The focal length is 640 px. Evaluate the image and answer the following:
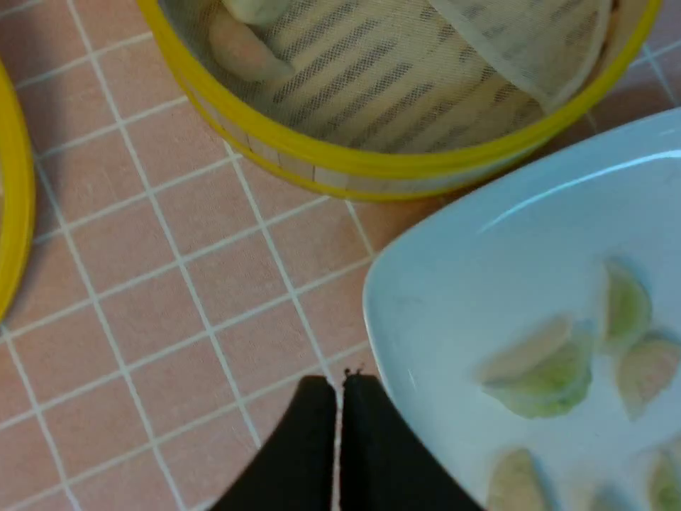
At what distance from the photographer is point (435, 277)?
334 mm

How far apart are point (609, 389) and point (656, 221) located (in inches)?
3.60

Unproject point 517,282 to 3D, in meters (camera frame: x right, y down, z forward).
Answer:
(0.093, 0.014, 0.339)

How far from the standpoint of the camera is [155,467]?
0.323 metres

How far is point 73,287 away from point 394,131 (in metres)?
0.185

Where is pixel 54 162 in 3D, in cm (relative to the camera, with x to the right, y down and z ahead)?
(-15.2, -5.0, 33.9)

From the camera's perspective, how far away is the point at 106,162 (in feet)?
1.118

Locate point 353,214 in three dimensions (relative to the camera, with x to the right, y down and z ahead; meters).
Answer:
(0.007, -0.022, 0.346)

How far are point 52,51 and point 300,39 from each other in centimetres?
13.8

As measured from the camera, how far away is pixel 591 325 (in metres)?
0.340

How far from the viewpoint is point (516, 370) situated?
335 mm

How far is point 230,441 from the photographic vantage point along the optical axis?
0.327m

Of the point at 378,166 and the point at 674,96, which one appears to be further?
the point at 674,96

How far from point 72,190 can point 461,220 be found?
20.5 cm

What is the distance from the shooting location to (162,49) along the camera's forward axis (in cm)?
29.0

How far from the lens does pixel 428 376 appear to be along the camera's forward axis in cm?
32.9

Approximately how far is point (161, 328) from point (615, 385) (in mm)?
238

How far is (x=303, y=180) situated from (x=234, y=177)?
0.045 metres

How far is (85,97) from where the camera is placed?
345 millimetres
